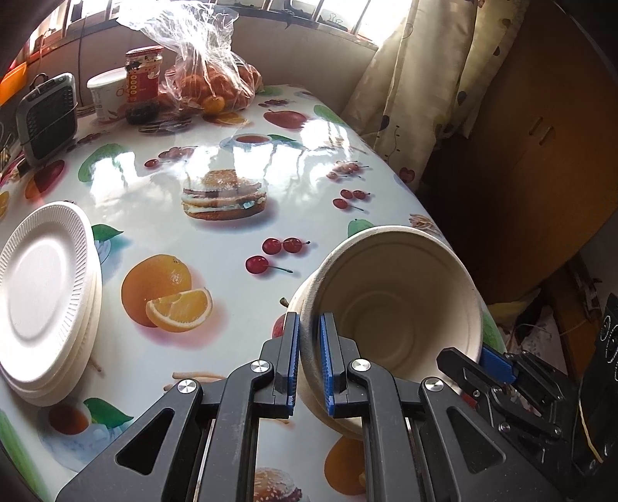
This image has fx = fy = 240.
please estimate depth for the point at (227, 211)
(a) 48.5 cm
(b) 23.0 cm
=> (b) 23.0 cm
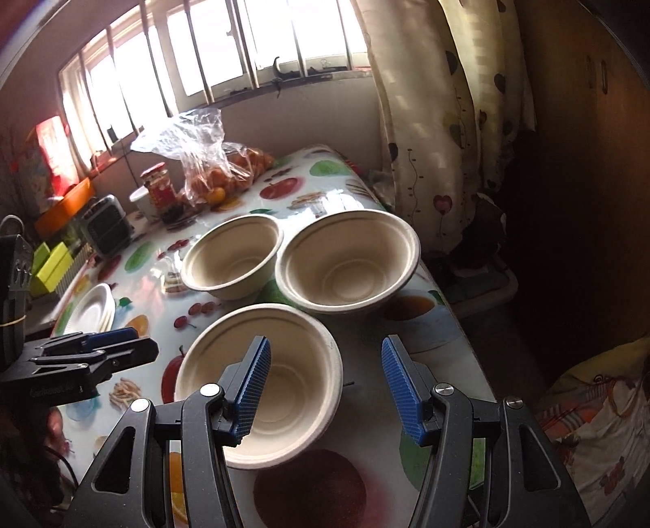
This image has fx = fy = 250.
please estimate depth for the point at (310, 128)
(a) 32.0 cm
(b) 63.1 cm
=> (b) 63.1 cm
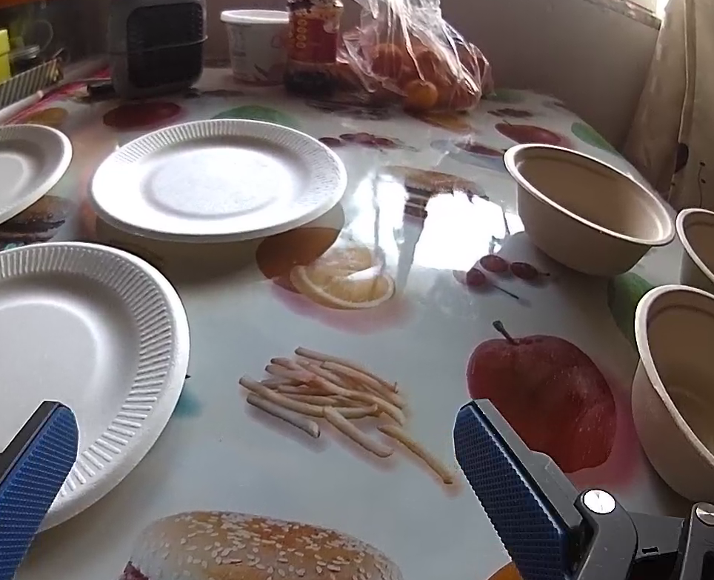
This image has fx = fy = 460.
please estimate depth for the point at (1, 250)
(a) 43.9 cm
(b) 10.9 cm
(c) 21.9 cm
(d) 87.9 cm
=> (c) 21.9 cm
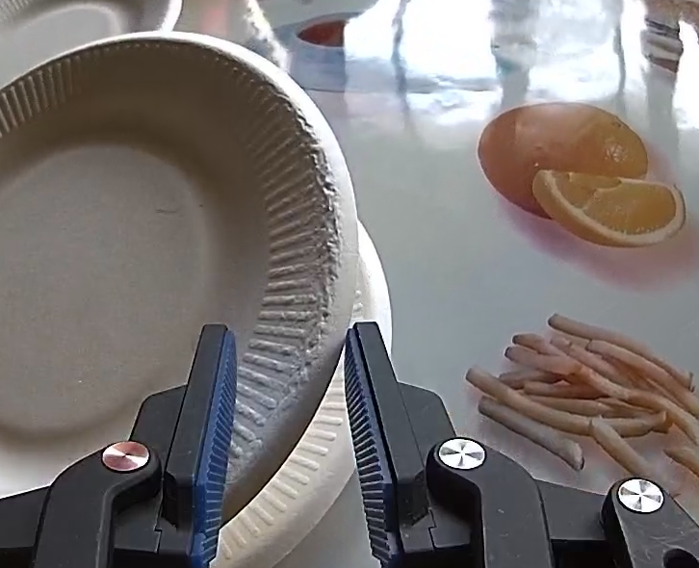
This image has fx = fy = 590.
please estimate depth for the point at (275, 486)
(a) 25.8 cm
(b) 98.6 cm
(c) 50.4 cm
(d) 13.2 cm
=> (d) 13.2 cm
